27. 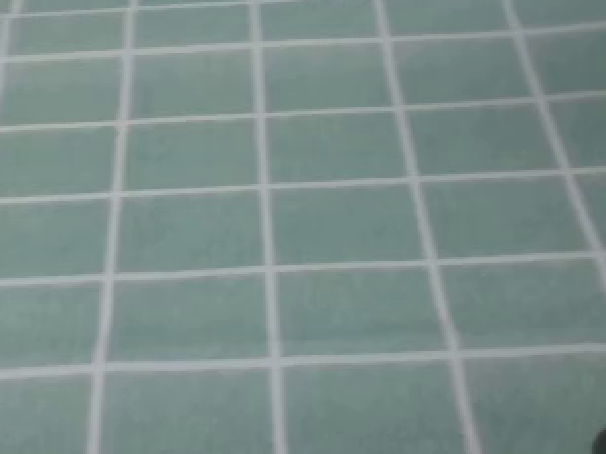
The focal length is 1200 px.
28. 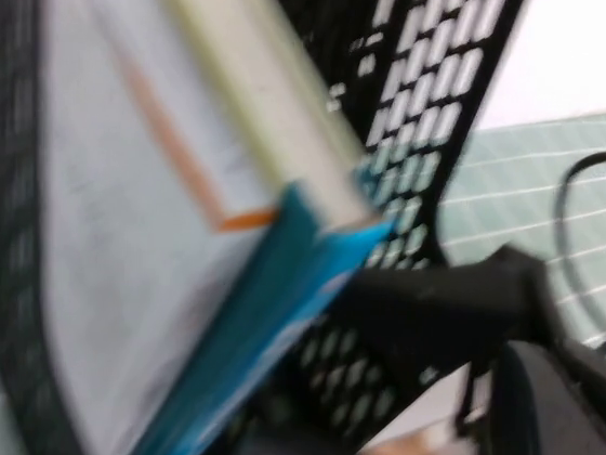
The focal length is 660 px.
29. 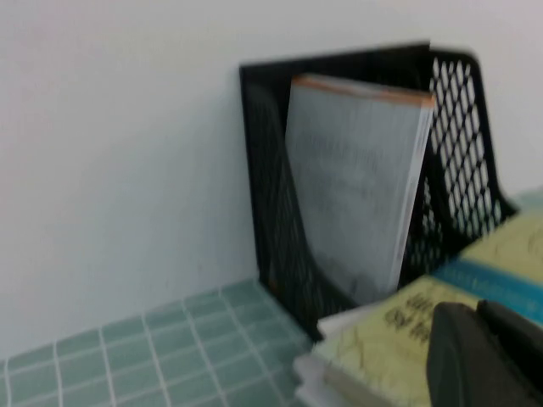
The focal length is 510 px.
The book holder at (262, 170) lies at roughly 55.2 cm from the camera.
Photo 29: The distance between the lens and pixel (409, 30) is 61.8 cm.
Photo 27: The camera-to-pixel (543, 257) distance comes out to 37.5 cm.
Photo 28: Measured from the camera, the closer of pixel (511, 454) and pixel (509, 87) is pixel (511, 454).
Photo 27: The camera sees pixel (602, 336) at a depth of 34.9 cm.
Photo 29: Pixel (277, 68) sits 54.2 cm from the camera.
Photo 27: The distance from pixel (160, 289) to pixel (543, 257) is 11.8 cm.
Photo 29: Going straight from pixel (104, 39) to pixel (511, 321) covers 47.1 cm.
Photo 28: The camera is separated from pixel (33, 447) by 34.9 cm.
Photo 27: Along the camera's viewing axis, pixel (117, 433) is 32.6 cm out.
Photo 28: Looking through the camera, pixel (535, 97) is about 65.6 cm away.
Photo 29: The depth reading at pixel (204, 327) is 61.1 cm.
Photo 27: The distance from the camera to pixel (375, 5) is 49.3 cm.
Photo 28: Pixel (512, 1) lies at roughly 33.1 cm from the camera.
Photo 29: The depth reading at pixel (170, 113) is 54.5 cm.
